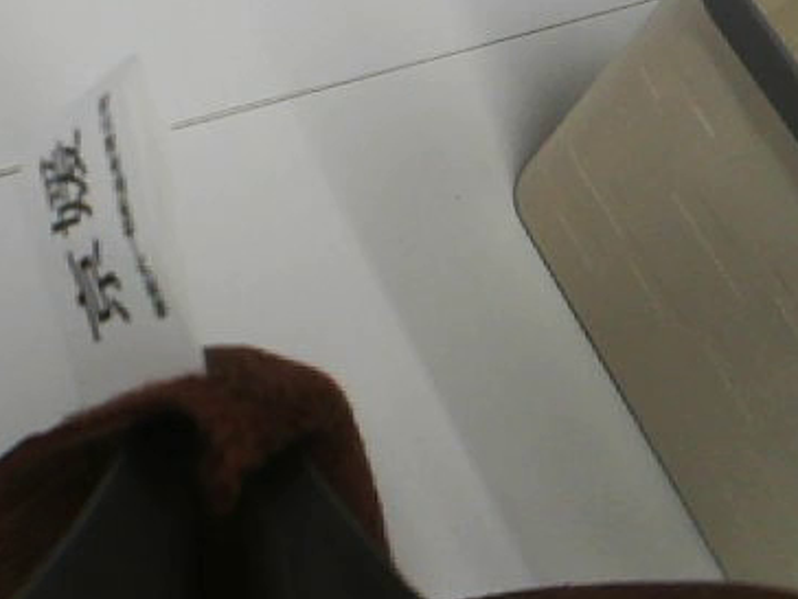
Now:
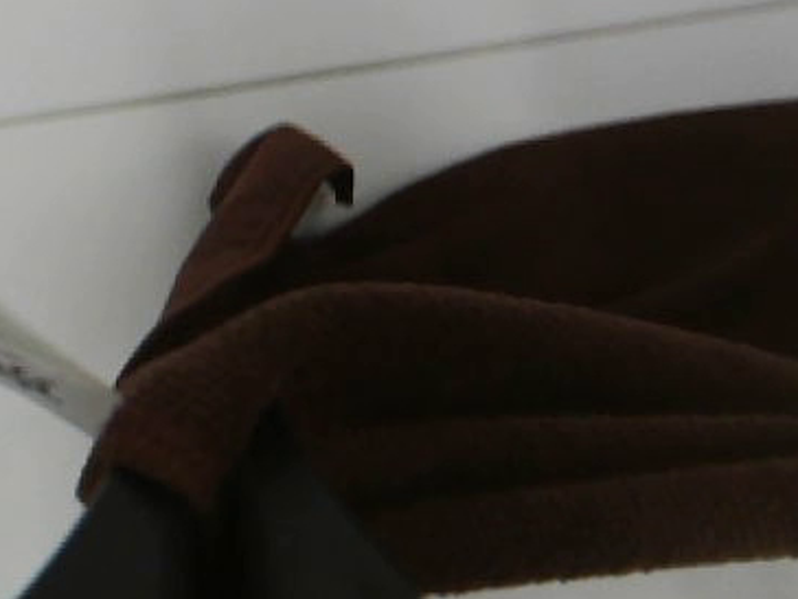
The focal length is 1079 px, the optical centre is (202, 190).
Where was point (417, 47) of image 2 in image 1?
out of view
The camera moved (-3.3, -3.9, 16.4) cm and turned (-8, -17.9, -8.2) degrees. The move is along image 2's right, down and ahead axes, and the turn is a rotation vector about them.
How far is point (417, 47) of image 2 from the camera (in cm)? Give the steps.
Same point in image 1: out of view, so can't triangulate
Depth by eye ≈ 39.1 cm
